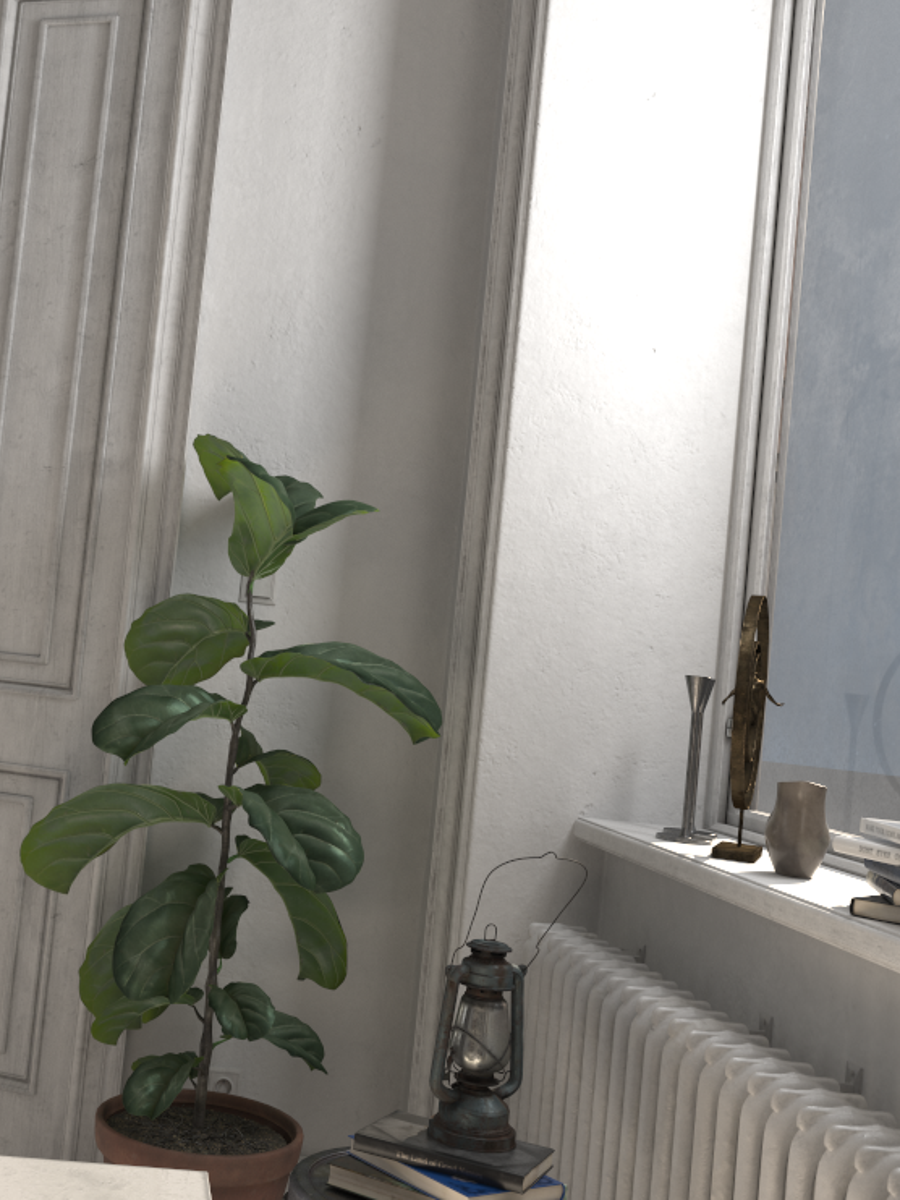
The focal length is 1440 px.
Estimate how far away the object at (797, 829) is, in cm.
212.8
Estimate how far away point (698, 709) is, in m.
2.585
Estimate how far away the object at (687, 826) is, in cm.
251.2
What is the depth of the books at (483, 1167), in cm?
182.2
